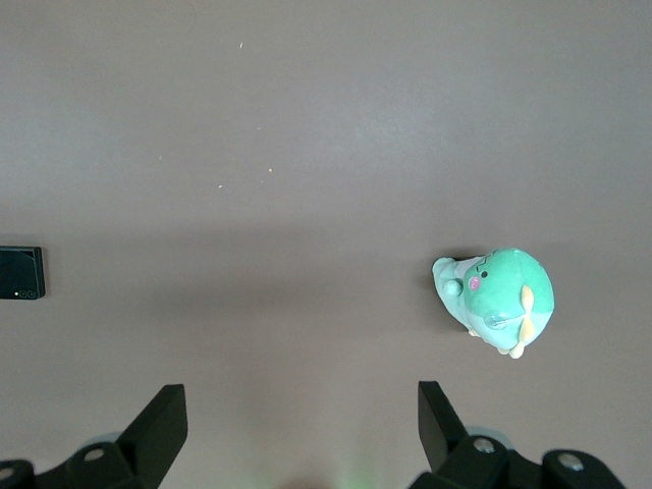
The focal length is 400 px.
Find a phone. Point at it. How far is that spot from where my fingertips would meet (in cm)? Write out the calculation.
Where the fingertips would meet: pixel (302, 389), depth ≈ 16.4 cm
Phone: pixel (20, 272), depth ≈ 60.7 cm
Forward = object depth - fingertip depth = 60.7 - 16.4 = 44.3 cm
Right of the fingertips ≈ -46.8 cm
Down from the fingertips ≈ -1.9 cm
Total distance = sqrt(forward^2 + right^2 + down^2) = sqrt(44.3^2 + (-46.8)^2 + (-1.9)^2) = 64.5 cm
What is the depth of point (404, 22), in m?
0.559
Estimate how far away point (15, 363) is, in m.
0.651
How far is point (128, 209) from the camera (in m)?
0.606
